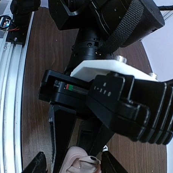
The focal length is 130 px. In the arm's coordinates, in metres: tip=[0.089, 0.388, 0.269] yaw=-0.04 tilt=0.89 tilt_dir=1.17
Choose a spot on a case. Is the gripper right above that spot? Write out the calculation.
Case: pixel (75, 160)
Spot straight below the gripper: (68, 156)
Offset right in the picture ≈ 0.006 m
Offset up in the picture ≈ -0.004 m
Picture right, in the arm's axes = (cos(yaw), sin(yaw)) = (cos(-0.04), sin(-0.04)) = (0.999, -0.040)
Picture up, in the arm's axes = (-sin(yaw), cos(yaw)) = (0.040, 0.999)
Move = offset right × picture right + offset up × picture up = 0.006 × (0.999, -0.040) + (-0.004) × (0.040, 0.999) = (0.006, -0.004) m
New position = tip + move = (0.089, 0.388) + (0.006, -0.004) = (0.095, 0.384) m
Length of the move = √(0.006² + (-0.004)²) = 0.007 m
Lined up (within 0.02 m)? 0.007 < 0.02, so yes
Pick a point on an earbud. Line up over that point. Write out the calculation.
Earbud: pixel (88, 164)
Spot straight below the gripper: (68, 156)
Offset right in the picture ≈ 0.015 m
Offset up in the picture ≈ -0.007 m
Picture right, in the arm's axes = (cos(yaw), sin(yaw)) = (cos(-0.04), sin(-0.04)) = (0.999, -0.040)
Picture up, in the arm's axes = (-sin(yaw), cos(yaw)) = (0.040, 0.999)
Move = offset right × picture right + offset up × picture up = 0.015 × (0.999, -0.040) + (-0.007) × (0.040, 0.999) = (0.015, -0.008) m
New position = tip + move = (0.089, 0.388) + (0.015, -0.008) = (0.104, 0.380) m
Length of the move = √(0.015² + (-0.008)²) = 0.017 m
Lined up to begin with (within 0.02 m)? 0.017 < 0.02, so yes
